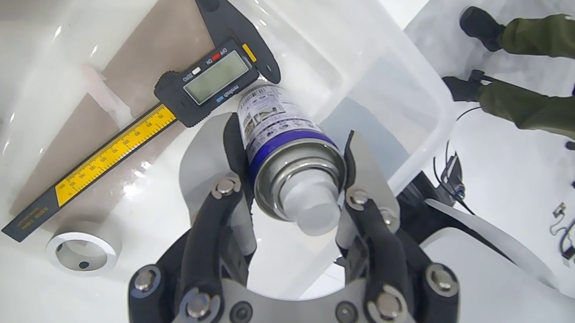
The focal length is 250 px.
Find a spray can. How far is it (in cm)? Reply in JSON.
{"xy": [296, 165], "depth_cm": 10.6}
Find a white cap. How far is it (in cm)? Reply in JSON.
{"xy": [310, 194], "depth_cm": 10.0}
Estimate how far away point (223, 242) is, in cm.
7.9
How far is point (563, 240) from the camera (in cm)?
215.4
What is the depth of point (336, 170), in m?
0.113
